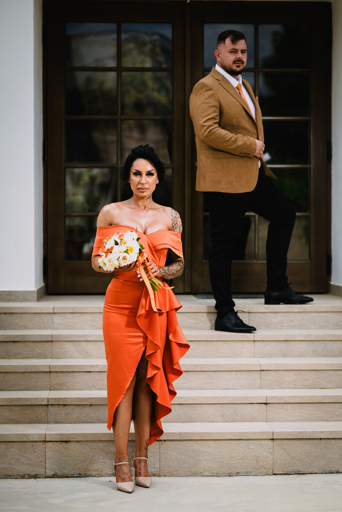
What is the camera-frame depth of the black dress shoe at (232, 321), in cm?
733.6
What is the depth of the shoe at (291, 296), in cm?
762.9
